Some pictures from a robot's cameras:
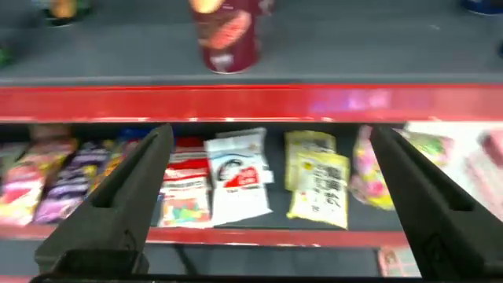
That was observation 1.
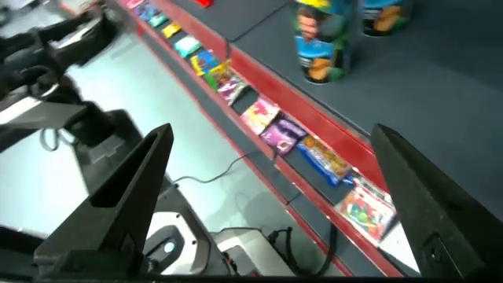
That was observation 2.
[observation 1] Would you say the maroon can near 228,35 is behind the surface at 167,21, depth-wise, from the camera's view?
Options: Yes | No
No
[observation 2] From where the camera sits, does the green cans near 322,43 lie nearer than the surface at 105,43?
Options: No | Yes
Yes
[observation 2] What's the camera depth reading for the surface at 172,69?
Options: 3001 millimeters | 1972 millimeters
1972 millimeters
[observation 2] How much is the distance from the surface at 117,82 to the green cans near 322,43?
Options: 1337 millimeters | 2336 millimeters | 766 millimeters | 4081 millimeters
2336 millimeters
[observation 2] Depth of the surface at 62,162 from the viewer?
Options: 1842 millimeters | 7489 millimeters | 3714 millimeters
1842 millimeters
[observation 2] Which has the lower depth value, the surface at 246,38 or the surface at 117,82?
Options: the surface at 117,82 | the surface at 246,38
the surface at 246,38
